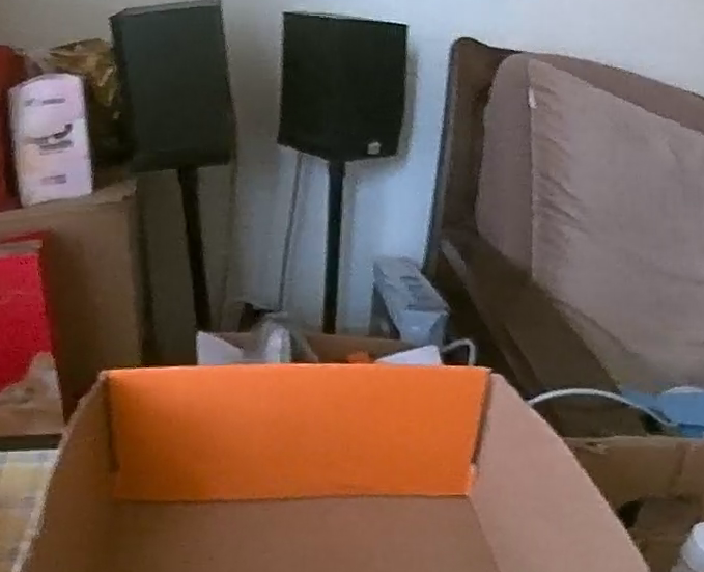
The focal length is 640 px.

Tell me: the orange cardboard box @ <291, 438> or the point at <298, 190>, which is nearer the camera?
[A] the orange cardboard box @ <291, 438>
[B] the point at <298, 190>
A

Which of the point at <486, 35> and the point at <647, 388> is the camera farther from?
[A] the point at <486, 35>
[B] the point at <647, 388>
A

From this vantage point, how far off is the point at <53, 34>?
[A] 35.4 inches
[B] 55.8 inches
A

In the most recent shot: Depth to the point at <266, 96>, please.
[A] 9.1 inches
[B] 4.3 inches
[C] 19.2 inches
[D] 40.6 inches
D

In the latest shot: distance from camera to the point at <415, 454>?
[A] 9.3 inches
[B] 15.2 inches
B

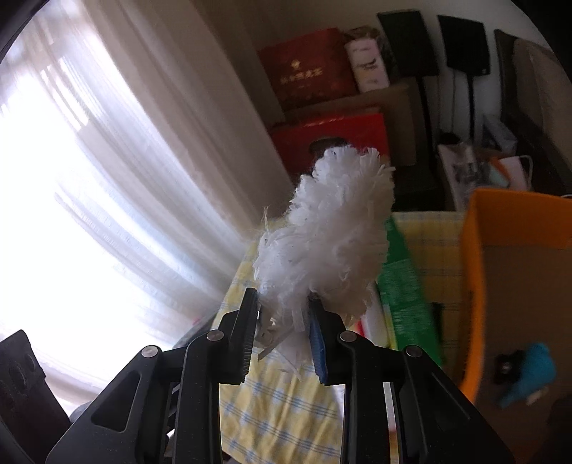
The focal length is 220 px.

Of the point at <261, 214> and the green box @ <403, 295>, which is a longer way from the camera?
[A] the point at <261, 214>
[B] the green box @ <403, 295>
A

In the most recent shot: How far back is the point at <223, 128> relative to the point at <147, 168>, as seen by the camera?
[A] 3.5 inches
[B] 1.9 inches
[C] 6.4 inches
A

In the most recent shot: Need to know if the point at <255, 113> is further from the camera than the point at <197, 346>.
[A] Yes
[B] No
A

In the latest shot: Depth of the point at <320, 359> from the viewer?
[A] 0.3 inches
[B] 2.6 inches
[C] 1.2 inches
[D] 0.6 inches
B

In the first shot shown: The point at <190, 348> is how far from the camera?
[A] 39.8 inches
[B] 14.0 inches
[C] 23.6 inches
A

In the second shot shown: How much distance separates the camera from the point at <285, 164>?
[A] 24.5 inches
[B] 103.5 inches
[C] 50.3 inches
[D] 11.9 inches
A

